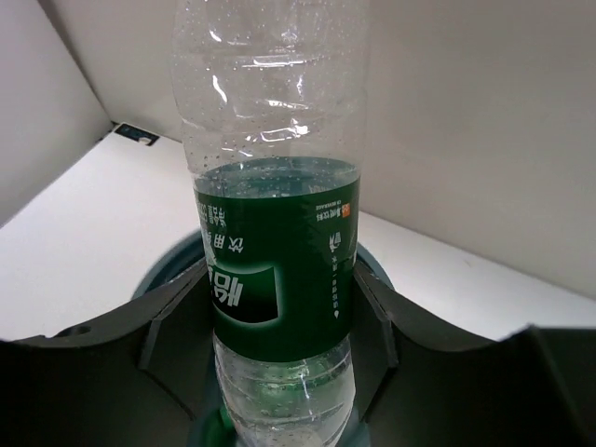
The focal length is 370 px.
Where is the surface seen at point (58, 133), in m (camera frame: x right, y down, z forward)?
(-0.471, -0.187, 0.707)

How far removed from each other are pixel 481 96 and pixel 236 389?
0.39m

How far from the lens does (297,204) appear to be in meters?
0.11

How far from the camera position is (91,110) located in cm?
76.0

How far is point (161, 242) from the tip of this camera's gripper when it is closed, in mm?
537

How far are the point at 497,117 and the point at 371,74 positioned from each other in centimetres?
14.9

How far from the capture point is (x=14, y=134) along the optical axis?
0.63 meters

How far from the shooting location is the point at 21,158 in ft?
2.16

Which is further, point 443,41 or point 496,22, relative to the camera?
point 443,41

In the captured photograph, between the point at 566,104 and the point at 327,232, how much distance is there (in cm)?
37.2

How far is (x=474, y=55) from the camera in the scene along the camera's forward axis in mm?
357

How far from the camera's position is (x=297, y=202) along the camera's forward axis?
0.366 ft

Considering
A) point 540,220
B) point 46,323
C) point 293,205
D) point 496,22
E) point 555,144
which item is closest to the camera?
point 293,205

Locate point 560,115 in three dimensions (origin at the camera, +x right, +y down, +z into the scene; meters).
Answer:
(0.267, -0.116, 0.367)

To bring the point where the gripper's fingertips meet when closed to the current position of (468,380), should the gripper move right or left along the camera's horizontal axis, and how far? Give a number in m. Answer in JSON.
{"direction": "right", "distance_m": 0.021}

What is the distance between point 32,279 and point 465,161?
0.70 metres

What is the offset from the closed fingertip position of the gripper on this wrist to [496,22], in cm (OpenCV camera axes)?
(18.7, -20.4, 17.8)

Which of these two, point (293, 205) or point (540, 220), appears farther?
point (540, 220)

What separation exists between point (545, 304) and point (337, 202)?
56.2 cm

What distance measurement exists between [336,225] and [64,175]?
79.5cm

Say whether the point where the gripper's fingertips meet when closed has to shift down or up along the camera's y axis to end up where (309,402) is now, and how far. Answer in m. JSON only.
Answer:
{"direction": "down", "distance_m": 0.046}

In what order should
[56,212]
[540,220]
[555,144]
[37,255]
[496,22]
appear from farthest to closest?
1. [56,212]
2. [37,255]
3. [540,220]
4. [555,144]
5. [496,22]

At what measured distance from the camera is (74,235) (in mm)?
650

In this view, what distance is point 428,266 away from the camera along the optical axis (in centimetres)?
58.1

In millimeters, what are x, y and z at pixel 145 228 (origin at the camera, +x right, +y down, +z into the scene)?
(-273, -1, 651)

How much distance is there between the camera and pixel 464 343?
1.30 inches
